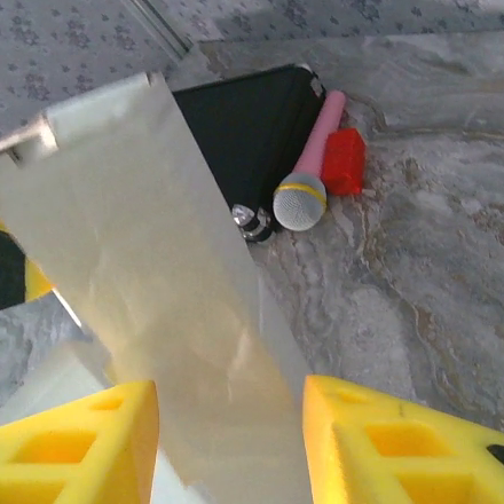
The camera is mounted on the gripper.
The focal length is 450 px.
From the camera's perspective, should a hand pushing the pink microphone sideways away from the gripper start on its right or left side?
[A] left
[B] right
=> [A]
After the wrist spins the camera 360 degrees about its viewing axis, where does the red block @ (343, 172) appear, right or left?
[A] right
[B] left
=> [A]
